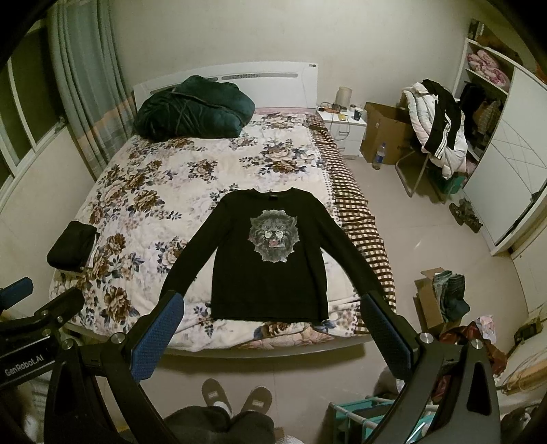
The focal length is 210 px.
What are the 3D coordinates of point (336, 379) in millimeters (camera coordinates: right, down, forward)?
(347, 787, 886)

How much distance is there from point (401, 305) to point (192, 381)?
1.348 m

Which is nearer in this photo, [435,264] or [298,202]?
[298,202]

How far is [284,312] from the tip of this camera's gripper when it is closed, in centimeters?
60.4

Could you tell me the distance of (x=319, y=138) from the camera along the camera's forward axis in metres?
1.374

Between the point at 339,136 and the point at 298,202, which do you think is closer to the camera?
the point at 298,202

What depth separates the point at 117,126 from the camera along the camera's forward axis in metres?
1.380

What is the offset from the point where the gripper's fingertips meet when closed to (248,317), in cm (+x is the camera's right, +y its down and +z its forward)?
(-8.0, 25.6, 55.1)

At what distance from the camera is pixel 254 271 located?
2.525ft

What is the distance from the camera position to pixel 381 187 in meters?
1.799

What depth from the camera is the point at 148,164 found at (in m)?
1.166

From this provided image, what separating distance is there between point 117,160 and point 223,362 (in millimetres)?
1564

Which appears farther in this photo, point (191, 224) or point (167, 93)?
point (167, 93)

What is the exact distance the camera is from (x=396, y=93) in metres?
1.657

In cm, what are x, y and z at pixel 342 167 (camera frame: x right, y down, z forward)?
(42.5, -38.8, 116.5)

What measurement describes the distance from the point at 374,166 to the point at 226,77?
5.584 feet

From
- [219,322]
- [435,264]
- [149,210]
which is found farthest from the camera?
[435,264]

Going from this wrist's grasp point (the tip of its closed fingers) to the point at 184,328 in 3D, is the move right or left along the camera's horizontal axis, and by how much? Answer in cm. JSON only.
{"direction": "left", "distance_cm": 31.8}

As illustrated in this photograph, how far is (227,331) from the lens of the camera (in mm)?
661

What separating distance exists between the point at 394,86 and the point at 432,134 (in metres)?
0.863

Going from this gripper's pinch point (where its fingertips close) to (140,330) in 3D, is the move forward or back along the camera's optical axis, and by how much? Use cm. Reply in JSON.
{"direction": "back", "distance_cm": 4.4}

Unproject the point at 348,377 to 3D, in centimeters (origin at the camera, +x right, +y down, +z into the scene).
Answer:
(42.0, 78.9, 88.5)

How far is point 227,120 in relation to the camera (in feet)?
4.312

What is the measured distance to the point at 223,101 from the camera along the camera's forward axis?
52.75 inches

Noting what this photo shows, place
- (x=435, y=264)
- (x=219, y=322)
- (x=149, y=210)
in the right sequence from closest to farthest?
(x=219, y=322) → (x=149, y=210) → (x=435, y=264)

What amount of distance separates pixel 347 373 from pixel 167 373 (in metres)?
0.993

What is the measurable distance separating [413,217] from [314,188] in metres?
1.202
